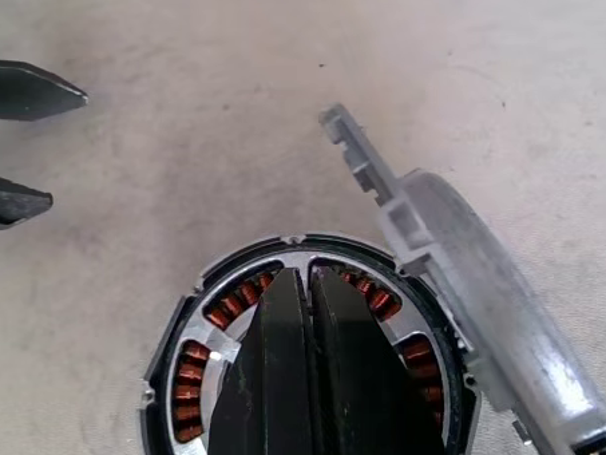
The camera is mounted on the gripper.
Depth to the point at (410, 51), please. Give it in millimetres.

245 millimetres

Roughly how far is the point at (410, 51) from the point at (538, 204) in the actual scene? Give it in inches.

3.7 inches

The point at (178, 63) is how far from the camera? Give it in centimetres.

26.9 centimetres

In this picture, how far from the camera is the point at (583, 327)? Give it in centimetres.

17.8 centimetres

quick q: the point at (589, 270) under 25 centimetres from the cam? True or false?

true

